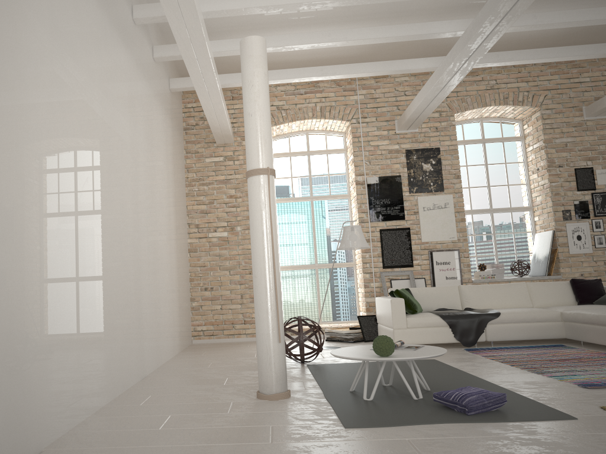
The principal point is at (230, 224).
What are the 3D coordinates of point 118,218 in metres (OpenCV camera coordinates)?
(-1.08, -0.06, 5.11)

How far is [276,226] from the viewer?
177 inches

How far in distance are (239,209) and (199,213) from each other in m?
0.72

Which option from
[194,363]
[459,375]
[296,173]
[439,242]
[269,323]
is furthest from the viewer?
[296,173]

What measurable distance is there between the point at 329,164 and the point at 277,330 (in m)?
6.16

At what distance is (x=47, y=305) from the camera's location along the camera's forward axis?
3.39 m

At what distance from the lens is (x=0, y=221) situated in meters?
2.86

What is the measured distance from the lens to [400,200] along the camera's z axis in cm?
907

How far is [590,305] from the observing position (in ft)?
22.9

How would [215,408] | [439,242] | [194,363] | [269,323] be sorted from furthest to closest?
[439,242] > [194,363] > [269,323] > [215,408]

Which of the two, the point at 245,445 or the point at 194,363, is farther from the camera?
the point at 194,363

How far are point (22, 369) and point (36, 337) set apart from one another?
245mm

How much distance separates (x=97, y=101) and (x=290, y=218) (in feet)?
19.0

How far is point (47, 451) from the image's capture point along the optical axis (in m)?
3.15

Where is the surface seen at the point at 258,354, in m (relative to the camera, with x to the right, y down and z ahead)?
(0.23, 1.09, 4.38)

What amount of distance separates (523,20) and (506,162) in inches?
136

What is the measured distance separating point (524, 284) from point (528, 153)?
3.18 m

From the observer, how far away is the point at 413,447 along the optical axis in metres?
2.90

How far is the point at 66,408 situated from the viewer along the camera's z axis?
142 inches

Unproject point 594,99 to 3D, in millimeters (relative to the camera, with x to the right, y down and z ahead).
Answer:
(6229, -2135, 9025)

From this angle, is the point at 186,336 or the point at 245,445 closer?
the point at 245,445

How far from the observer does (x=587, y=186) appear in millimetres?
8844

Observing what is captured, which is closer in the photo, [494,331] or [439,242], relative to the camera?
[494,331]
